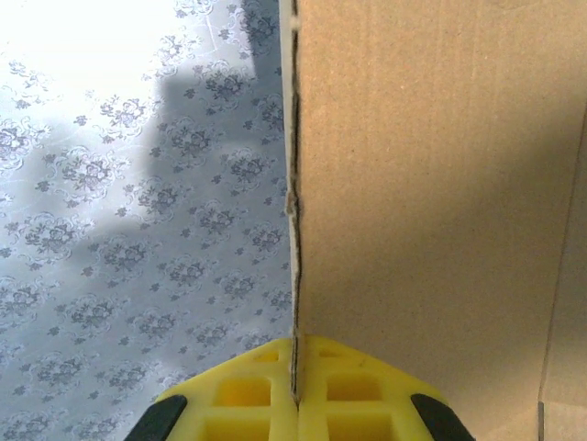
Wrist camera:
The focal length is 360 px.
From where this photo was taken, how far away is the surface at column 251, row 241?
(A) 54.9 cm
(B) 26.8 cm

(A)

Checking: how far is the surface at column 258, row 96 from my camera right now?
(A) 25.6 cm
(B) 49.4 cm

(B)

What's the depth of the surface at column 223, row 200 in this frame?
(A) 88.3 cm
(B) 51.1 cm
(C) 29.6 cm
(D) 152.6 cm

(B)

